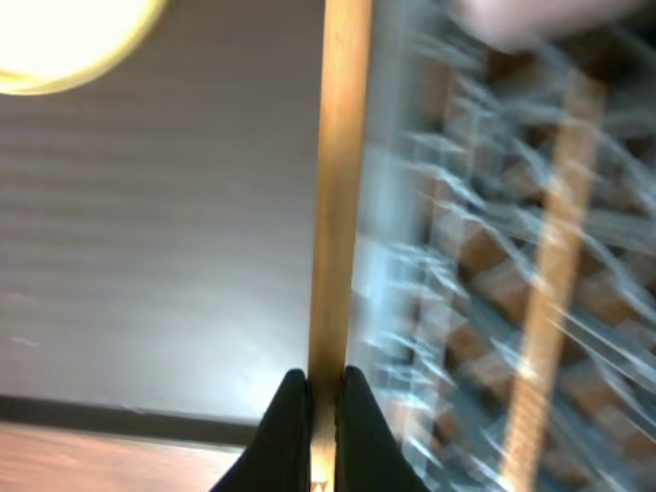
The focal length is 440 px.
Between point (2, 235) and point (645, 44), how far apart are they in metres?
0.387

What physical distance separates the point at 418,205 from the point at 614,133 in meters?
0.109

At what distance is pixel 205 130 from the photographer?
257mm

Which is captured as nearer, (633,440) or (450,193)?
(450,193)

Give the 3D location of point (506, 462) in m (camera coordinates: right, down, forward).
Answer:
(0.112, 0.136, 0.280)

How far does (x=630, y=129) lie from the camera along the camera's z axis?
9.38 inches

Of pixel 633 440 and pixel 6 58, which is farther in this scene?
pixel 633 440

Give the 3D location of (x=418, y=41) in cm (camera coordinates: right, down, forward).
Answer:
(4.8, -10.9, 23.6)

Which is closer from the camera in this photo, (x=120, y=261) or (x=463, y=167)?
(x=463, y=167)

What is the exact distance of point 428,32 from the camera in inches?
9.22

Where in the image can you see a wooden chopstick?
(340, 205)

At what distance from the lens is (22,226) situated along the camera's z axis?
0.272 meters

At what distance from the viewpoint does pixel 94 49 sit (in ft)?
0.808

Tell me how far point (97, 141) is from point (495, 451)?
0.310 meters

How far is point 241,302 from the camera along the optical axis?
27.4cm

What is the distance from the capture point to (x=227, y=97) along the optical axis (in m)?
0.253

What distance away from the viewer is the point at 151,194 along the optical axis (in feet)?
0.869

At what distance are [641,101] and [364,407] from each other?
0.818 feet
